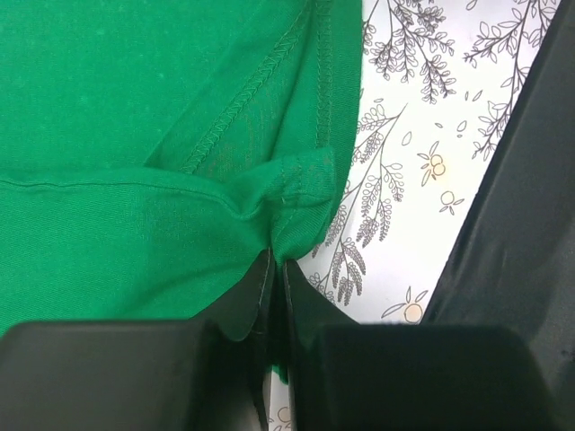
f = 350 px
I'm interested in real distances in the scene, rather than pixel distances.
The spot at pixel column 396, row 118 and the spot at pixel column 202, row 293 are 11cm apart.
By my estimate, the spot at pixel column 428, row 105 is 15cm from the camera.
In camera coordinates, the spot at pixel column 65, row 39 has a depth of 15cm.
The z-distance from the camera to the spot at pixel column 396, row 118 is 15cm.
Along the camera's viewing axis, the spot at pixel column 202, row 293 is 15cm out.
